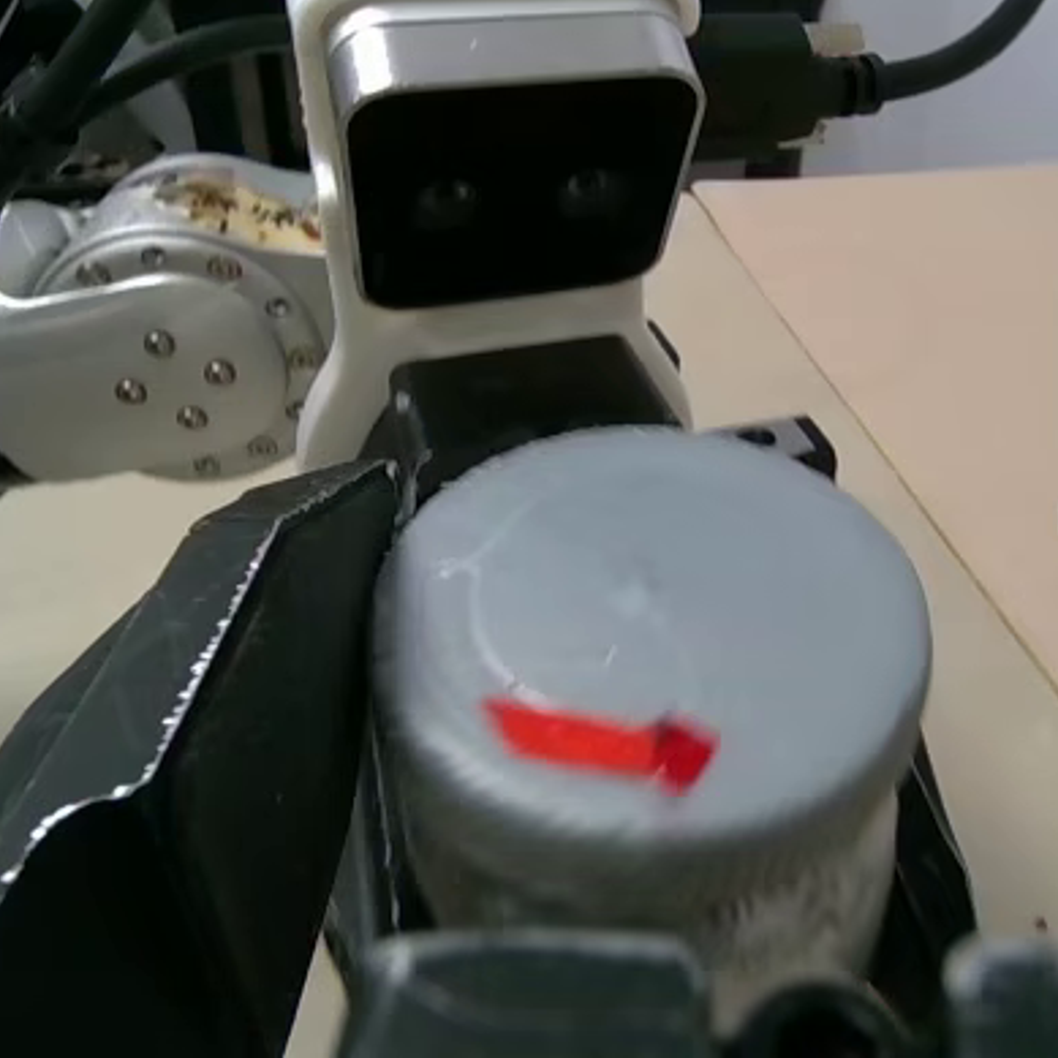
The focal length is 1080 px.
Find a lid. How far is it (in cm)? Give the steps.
Position in the image: (648, 616)
Opposite edges: (376, 664), (928, 664)
Span in the image = 928 - 376 = 552 px
Real span ≈ 4.3 cm
Distance from the camera = focal length · real span / span in the image = 1080 · 4.3 / 552 = 8.4 cm
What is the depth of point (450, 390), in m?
0.143
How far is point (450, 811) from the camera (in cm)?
7.4
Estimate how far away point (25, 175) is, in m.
0.153
